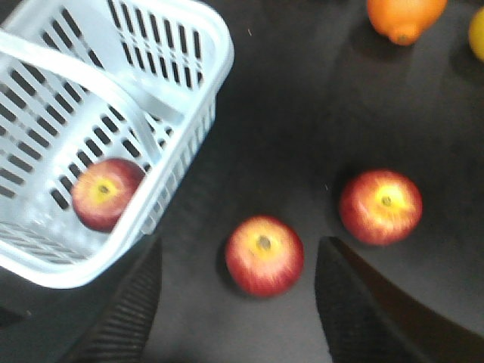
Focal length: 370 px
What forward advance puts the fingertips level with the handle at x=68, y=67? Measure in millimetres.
126 mm
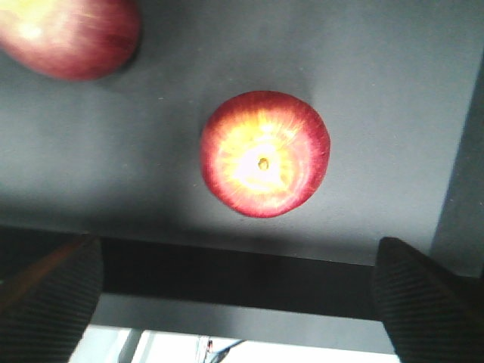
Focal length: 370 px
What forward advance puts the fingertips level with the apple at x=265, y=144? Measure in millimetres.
94 mm
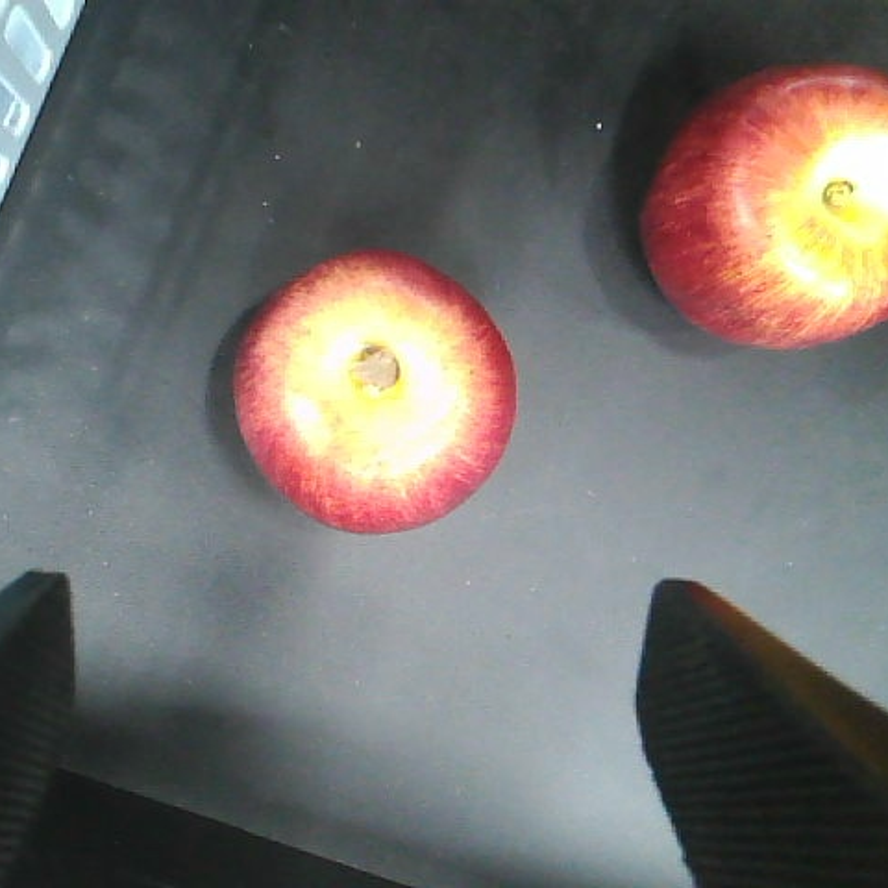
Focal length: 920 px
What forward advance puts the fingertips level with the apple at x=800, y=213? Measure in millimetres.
148 mm
